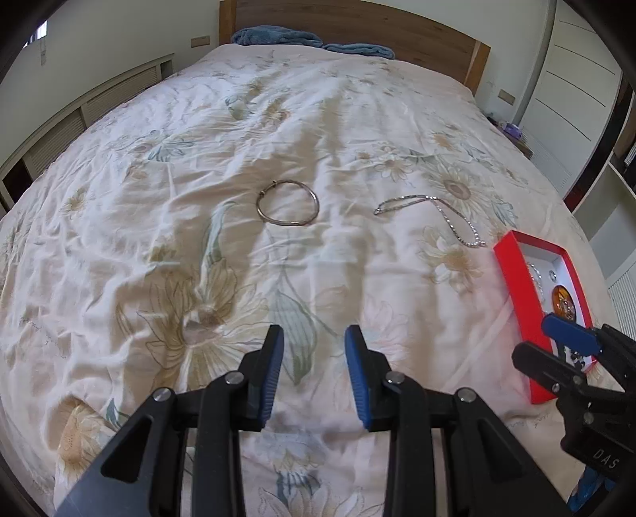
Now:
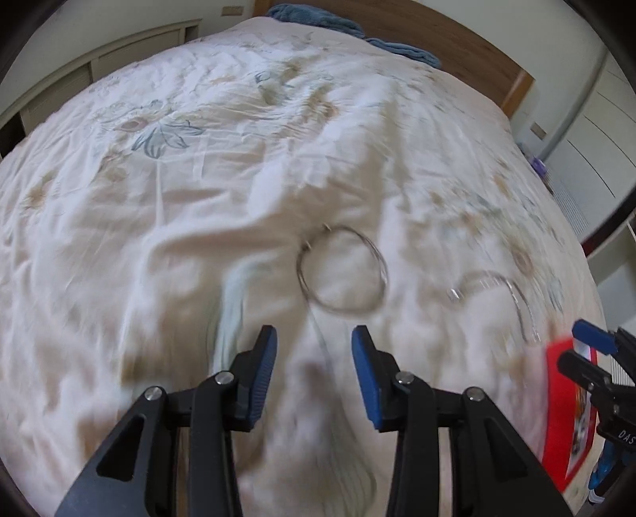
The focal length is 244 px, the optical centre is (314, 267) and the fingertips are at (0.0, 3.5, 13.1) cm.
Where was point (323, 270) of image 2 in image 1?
[273, 204]
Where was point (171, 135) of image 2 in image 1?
[172, 149]
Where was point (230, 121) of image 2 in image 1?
[210, 134]
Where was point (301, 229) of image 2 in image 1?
[258, 184]
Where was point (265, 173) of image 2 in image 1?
[234, 160]
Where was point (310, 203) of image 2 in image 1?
[261, 168]
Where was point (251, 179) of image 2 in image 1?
[226, 165]
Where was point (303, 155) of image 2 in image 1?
[257, 145]
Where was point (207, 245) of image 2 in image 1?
[201, 196]
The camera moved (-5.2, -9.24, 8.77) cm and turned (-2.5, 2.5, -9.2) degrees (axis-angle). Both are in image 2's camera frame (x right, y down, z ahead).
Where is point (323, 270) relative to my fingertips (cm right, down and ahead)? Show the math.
In image 1: (273, 204)
Lens distortion: small
Without the rotation = (273, 204) rotated by (2.5, -2.5, 9.2) degrees = (273, 185)
Parallax in y = 185 - 270 = -85 px
Pixels from centre = 185 - 267 = -82 px
Depth = (focal length × move down - pixels from centre × move ahead) / parallax = (244 × (-9.24) - (-82) × 8.77) / (-85) = (-2254.56 - (-719.14)) / (-85) = -1535.42 / (-85) = 18.1 cm
Right of the camera = (x - centre x) × depth / focal length = (323 - 314) × 18.1 / 244 = 0.7 cm
Down from the camera = (y - centre y) × depth / focal length = (270 - 267) × 18.1 / 244 = 0.2 cm
From the fingertips = (right, down, depth) - fingertips = (0.7, 0.2, 18.1) - (0.0, 3.5, 13.1) = (0.7, -3.3, 5.0) cm
Would closing now pinch that exact spot? no
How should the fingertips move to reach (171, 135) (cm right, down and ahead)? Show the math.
In image 1: (172, 149)
Lens distortion: too large to triangulate
Estimated depth ≈ 18.7 cm
Right of the camera ≈ -14.4 cm
Down from the camera ≈ -13.2 cm
From the fingertips = (right, down, depth) - fingertips = (-14.4, -13.2, 18.7) - (0.0, 3.5, 13.1) = (-14.4, -16.7, 5.6) cm
Would closing now pinch that exact spot? no
